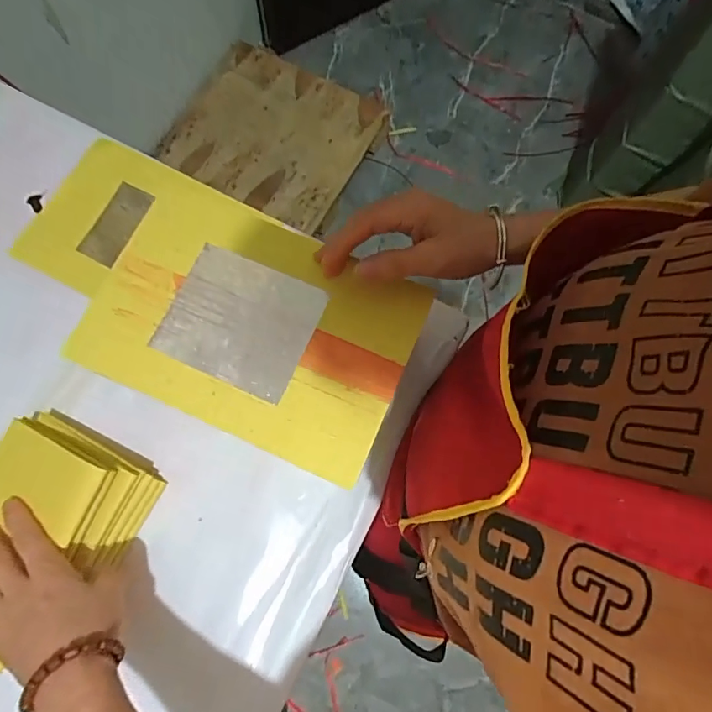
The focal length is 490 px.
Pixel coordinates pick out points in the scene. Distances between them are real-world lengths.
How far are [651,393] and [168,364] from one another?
0.292m

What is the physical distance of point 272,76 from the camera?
153.8 cm

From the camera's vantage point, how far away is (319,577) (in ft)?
1.400

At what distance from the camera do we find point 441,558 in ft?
0.812

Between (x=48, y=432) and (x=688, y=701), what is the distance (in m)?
0.447

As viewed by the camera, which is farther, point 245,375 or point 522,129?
point 522,129

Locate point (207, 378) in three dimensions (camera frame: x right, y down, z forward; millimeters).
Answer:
(-104, 16, 344)

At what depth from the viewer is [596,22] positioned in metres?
1.804

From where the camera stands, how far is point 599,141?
1534 mm

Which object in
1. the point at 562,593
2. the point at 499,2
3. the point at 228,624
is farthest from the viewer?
the point at 499,2

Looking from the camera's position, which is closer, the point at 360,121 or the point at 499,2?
the point at 360,121

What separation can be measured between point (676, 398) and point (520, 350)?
94 millimetres

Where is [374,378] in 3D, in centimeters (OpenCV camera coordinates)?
(1.3, 1.6, 34.4)

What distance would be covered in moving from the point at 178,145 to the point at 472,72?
1.005m

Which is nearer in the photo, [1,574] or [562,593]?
[562,593]

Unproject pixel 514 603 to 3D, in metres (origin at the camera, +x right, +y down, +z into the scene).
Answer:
(0.060, 0.094, 0.186)

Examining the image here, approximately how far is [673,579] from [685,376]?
0.217 feet

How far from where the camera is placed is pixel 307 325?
357 millimetres

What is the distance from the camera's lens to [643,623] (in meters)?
0.147

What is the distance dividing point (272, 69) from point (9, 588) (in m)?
1.613

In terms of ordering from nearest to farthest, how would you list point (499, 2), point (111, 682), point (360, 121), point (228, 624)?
point (111, 682), point (228, 624), point (360, 121), point (499, 2)

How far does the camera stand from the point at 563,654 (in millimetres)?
165

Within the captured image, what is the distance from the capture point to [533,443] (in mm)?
211
